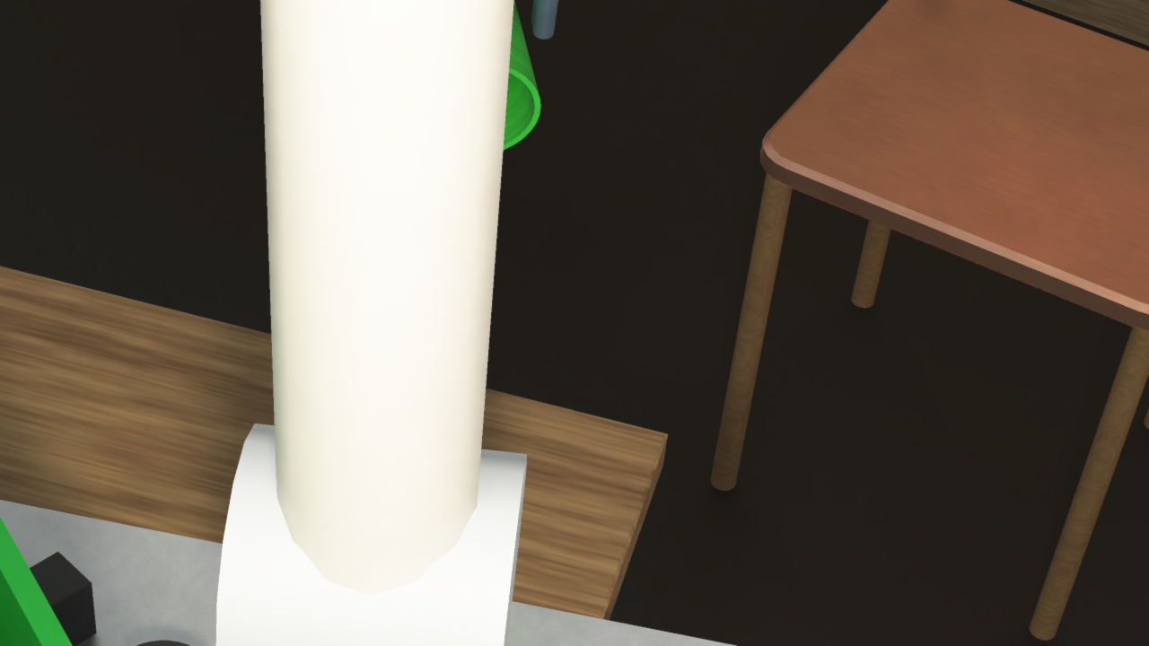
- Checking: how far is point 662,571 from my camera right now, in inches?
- 88.4 inches
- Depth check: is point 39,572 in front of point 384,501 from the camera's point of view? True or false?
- false
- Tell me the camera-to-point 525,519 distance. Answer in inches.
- 45.8 inches
